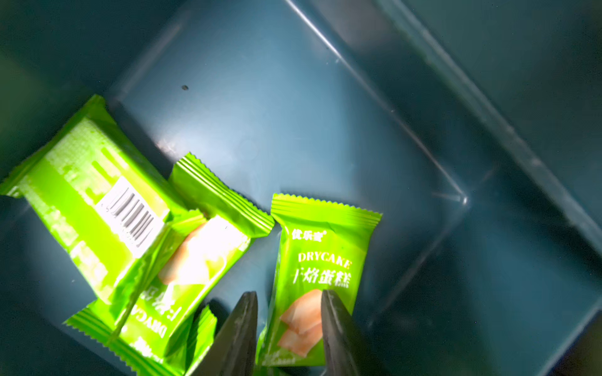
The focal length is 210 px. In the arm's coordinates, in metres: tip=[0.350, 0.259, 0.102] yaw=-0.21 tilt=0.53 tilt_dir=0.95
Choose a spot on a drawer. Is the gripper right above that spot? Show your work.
Drawer: pixel (293, 97)
Where the gripper would land: (289, 293)
Offset right in the image: about 0.003 m
Offset up in the image: about 0.095 m
Image right, in the arm's axes = (cos(yaw), sin(yaw)) = (cos(-0.21), sin(-0.21)) = (0.978, -0.208)
Image up, in the arm's axes = (-sin(yaw), cos(yaw)) = (0.208, 0.978)
Move = offset right * image right + offset up * image up = 0.003 * (0.978, -0.208) + 0.095 * (0.208, 0.978) = (0.023, 0.092) m
Goal = tip + move = (0.350, 0.259) + (0.023, 0.092) = (0.373, 0.351) m
Length of the move = sqrt(0.023^2 + 0.092^2) = 0.095 m
Lined up (within 0.02 m)? 0.095 >= 0.02, so no
